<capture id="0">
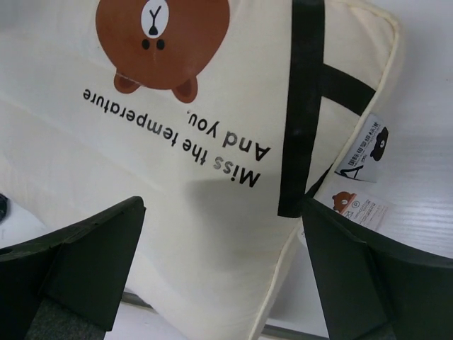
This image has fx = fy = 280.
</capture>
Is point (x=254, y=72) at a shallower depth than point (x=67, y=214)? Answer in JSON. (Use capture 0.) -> {"result": true}
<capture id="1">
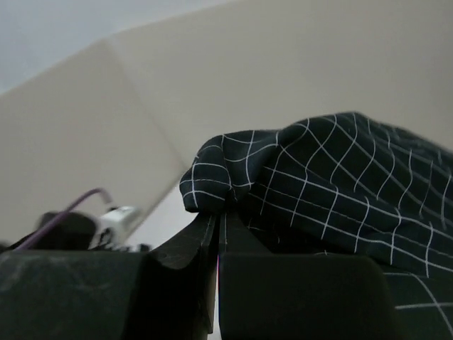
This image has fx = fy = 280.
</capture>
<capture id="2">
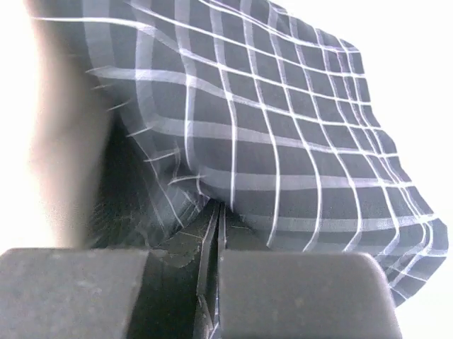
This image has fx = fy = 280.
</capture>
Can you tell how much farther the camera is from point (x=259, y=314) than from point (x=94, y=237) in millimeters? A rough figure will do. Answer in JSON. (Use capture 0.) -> {"result_mm": 82}
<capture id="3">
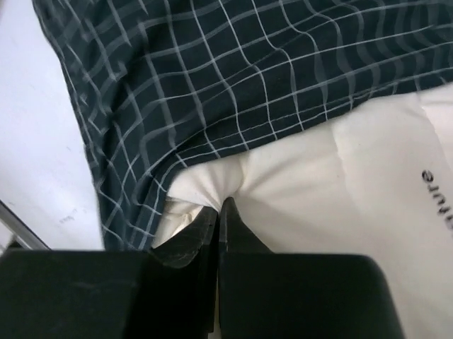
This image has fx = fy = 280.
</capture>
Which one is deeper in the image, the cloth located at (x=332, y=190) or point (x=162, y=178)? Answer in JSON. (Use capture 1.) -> {"result": "point (x=162, y=178)"}
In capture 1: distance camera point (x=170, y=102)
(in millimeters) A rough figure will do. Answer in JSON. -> {"result_mm": 808}
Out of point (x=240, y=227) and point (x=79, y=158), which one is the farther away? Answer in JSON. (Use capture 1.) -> {"result": "point (x=79, y=158)"}
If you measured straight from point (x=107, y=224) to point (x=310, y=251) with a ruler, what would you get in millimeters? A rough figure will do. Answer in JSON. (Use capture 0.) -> {"result_mm": 93}
